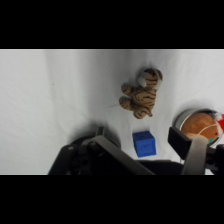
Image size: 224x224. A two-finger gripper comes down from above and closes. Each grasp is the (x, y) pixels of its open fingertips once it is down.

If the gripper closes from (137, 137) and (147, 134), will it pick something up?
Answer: No

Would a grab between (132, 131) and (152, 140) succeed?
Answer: No

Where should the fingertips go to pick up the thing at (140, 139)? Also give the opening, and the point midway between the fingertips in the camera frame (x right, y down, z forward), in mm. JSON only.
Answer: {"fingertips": [[129, 143], [156, 140]], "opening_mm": 87, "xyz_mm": [95, 89, 377]}

